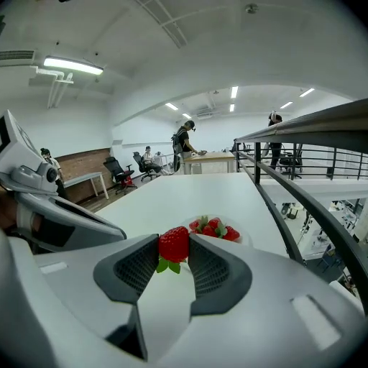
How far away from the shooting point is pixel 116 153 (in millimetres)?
3317

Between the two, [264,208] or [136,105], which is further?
[136,105]

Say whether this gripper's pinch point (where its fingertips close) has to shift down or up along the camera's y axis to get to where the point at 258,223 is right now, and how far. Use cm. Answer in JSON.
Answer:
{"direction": "down", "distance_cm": 4.3}

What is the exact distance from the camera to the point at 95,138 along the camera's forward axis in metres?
2.570

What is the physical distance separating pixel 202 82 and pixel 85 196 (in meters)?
4.272

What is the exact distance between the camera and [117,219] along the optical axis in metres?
0.327

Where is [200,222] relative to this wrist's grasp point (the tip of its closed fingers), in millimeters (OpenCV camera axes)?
(49, 27, 109)

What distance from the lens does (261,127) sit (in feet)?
17.569

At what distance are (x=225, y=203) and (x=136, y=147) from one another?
470.7cm

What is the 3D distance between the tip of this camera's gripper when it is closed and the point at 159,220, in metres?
0.219

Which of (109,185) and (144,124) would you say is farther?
(144,124)

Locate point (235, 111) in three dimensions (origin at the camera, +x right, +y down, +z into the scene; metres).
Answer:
(3.200, -4.313, 5.533)

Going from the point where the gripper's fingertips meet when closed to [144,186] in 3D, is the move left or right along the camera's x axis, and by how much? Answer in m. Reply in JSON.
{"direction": "left", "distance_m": 0.229}

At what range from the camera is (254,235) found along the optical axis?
19.8cm

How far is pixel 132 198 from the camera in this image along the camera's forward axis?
0.485 metres

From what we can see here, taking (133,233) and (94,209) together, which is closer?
(133,233)

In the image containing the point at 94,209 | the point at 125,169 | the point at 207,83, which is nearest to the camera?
the point at 207,83

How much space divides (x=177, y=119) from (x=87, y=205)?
6.736 metres

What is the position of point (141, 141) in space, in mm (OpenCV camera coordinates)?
(-1877, -1903, 4390)

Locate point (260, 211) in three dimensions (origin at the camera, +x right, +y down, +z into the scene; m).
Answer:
(0.210, 0.075, 0.263)

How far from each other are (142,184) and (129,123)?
2602 mm

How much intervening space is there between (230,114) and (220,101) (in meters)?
1.219

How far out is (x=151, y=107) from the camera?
2387 mm

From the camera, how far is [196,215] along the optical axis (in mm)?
309

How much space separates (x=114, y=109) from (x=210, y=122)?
17.999 feet

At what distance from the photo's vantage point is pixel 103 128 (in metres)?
2.749

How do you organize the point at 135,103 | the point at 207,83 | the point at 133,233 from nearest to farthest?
the point at 133,233
the point at 207,83
the point at 135,103
